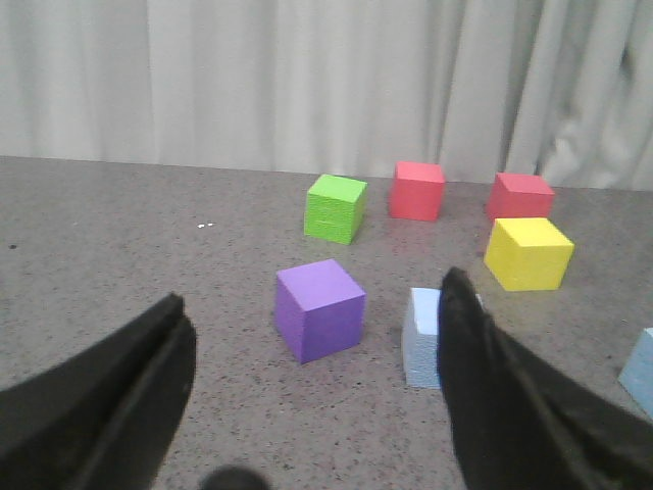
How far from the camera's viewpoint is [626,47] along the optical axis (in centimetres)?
73.9

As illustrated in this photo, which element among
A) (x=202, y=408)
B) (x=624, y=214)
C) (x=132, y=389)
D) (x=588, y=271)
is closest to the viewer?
(x=132, y=389)

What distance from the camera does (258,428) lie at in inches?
14.95

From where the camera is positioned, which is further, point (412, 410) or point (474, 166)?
point (474, 166)

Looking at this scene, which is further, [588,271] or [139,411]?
[588,271]

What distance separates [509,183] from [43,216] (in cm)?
59.6

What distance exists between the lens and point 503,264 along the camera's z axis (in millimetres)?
561

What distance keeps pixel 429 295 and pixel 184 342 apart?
0.361 metres

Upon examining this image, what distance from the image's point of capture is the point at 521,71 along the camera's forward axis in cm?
74.0

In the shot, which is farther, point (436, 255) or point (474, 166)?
point (474, 166)

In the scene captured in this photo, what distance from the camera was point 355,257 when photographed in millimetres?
593

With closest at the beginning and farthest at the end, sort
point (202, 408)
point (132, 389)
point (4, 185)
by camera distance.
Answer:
point (132, 389) → point (202, 408) → point (4, 185)

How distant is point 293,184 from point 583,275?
406 mm

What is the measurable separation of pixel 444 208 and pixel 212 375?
1.398 feet

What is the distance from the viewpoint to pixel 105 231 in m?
0.606

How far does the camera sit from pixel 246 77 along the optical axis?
730 millimetres

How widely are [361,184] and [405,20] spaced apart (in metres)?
0.251

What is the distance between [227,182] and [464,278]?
0.664m

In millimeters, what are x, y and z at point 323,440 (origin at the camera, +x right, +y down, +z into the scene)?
(-3, 162, 374)

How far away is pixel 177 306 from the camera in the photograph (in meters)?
0.100

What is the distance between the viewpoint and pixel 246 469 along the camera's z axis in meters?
0.346

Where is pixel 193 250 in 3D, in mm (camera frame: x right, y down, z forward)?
(-156, 33, 582)

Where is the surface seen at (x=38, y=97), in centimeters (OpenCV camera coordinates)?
(-42.5, -18.3, 74.1)
